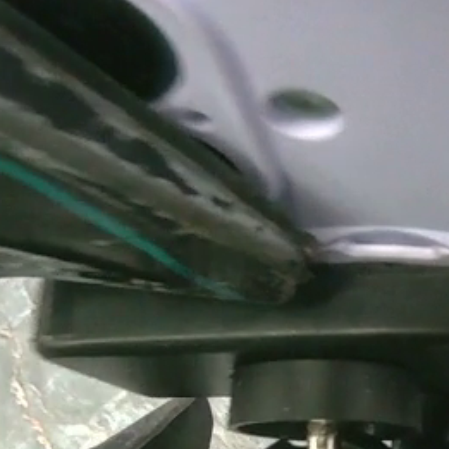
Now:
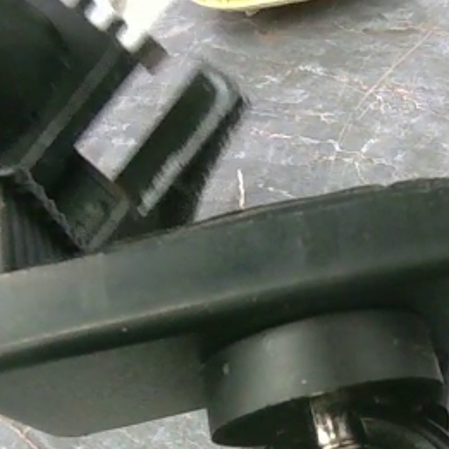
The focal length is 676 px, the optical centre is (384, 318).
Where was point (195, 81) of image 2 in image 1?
moved
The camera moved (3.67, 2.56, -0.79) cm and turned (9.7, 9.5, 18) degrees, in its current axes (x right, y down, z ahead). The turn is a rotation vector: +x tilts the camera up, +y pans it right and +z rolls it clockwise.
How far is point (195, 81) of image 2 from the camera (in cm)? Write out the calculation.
Same point in image 1: it moved, so can't triangulate
Estimated depth: about 21.9 cm
